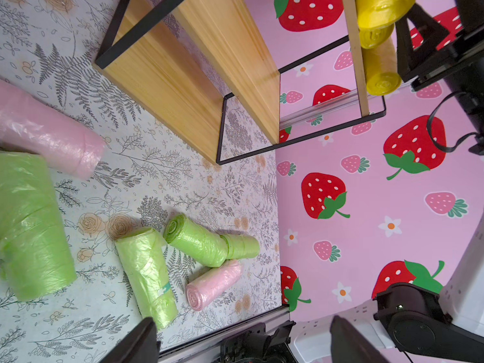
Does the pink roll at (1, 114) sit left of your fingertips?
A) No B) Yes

B) Yes

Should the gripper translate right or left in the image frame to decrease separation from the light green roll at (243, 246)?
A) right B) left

B) left

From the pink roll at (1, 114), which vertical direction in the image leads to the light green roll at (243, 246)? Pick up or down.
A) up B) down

B) down

